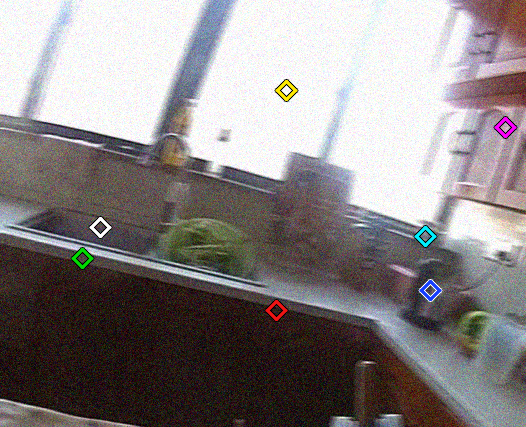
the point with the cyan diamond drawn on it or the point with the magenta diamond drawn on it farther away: The point with the cyan diamond drawn on it.
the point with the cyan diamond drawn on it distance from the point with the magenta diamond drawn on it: 0.74 meters.
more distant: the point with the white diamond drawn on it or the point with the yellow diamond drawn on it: The point with the yellow diamond drawn on it.
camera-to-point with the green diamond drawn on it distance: 1.20 meters.
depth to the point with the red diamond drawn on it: 1.30 meters.
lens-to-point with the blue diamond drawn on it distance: 1.42 meters.
